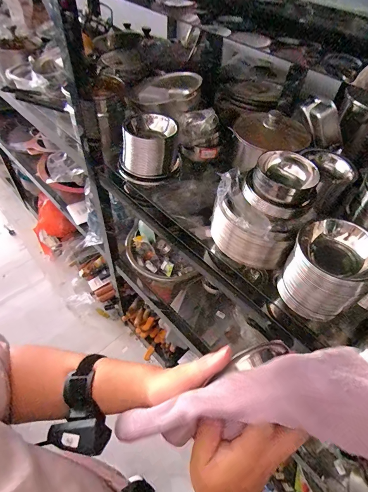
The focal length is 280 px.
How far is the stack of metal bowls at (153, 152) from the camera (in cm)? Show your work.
Opposite edges: (149, 113), (149, 182)
True size: about 17.9 cm
Size in pixels = 182 - 113 = 69 px
Distance = focal length * true size / size in pixels = 280 * 17.9 / 69 = 72.6 cm
